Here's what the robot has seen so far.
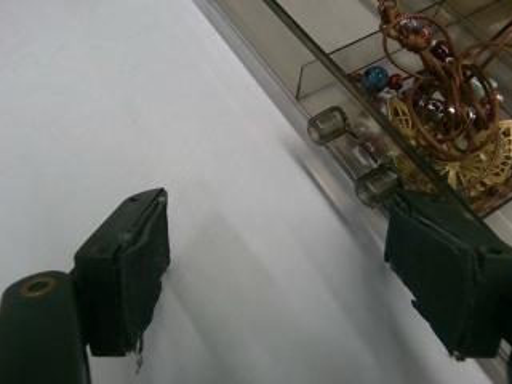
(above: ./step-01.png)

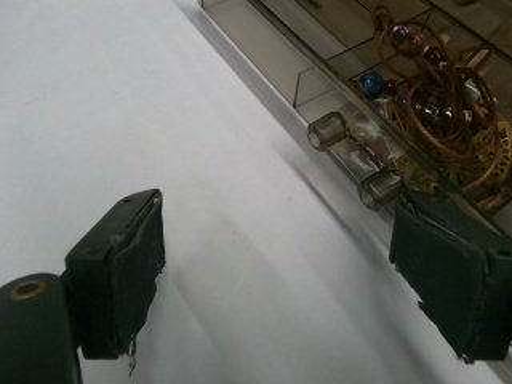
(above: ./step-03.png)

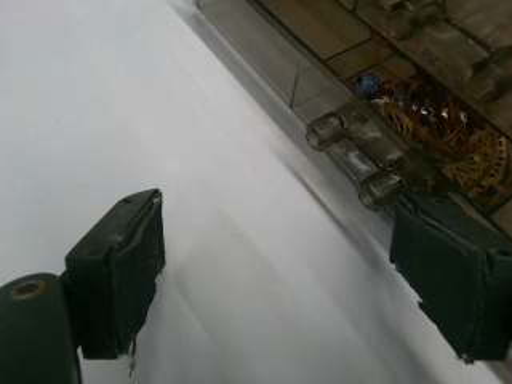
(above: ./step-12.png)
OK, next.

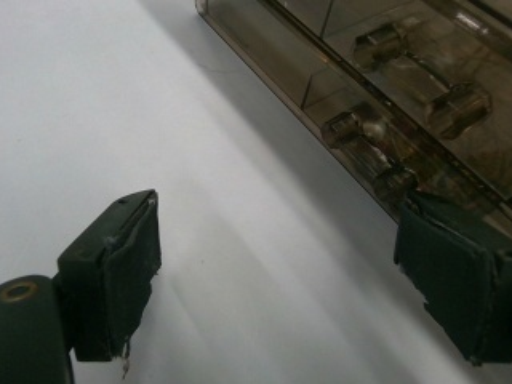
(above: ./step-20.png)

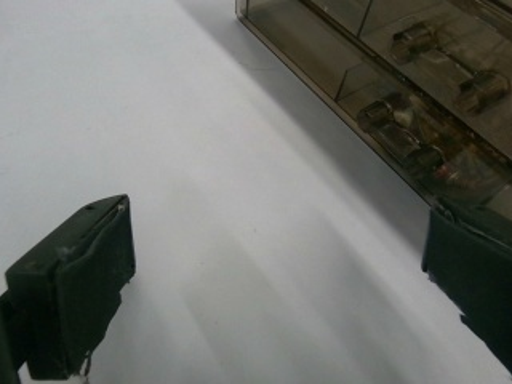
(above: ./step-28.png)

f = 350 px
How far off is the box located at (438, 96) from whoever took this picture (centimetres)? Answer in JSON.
{"value_cm": 10.9}
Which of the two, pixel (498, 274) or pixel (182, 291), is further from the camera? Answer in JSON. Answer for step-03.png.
{"value": "pixel (182, 291)"}
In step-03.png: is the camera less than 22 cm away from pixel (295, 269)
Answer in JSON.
{"value": true}
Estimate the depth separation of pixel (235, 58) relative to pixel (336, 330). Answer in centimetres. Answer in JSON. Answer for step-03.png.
{"value_cm": 5.2}
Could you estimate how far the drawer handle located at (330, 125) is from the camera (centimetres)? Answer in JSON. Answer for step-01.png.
{"value_cm": 9.4}
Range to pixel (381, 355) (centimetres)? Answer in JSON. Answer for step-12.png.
{"value_cm": 10.0}
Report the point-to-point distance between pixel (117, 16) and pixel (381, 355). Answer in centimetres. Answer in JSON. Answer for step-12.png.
{"value_cm": 18.1}
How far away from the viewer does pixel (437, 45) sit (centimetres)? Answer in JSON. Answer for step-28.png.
{"value_cm": 10.4}
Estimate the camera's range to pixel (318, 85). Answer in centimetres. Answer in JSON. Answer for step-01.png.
{"value_cm": 13.8}
